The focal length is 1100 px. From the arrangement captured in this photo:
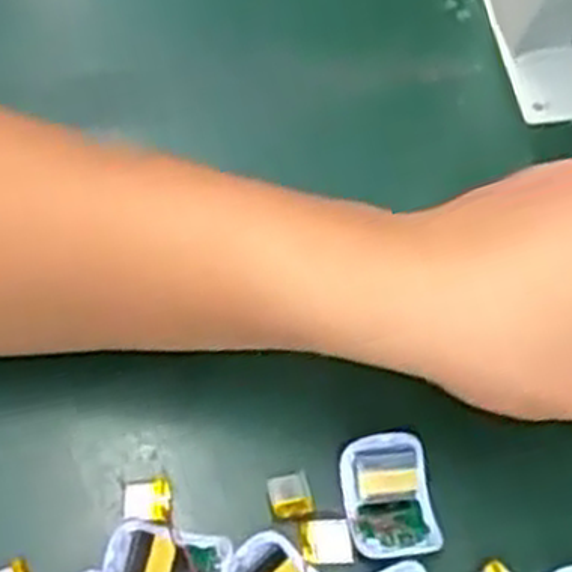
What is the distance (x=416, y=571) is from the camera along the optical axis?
1.267ft

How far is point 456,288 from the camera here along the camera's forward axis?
34.3 cm

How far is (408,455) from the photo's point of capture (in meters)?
0.400

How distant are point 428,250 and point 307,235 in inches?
1.50

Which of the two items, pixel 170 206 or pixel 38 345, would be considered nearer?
pixel 170 206

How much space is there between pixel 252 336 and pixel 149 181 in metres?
0.062

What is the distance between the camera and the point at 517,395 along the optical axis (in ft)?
1.148

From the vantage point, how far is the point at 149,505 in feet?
1.284

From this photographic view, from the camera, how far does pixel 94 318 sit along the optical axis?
1.182ft

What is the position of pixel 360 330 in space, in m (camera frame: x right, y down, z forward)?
(0.023, 0.014, 0.346)

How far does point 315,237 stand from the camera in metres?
0.349

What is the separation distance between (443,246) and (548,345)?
0.143 feet

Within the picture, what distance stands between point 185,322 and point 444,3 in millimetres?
220

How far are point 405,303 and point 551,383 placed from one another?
0.050 metres

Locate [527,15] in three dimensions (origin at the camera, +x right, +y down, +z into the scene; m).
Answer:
(0.101, -0.114, 0.465)

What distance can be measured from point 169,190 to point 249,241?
1.16 inches

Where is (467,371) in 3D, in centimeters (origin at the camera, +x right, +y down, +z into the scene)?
(5.6, 2.6, 34.8)

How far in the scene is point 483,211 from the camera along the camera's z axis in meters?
0.360

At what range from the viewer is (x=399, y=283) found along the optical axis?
0.344 metres

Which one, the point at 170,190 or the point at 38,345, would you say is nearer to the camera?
the point at 170,190
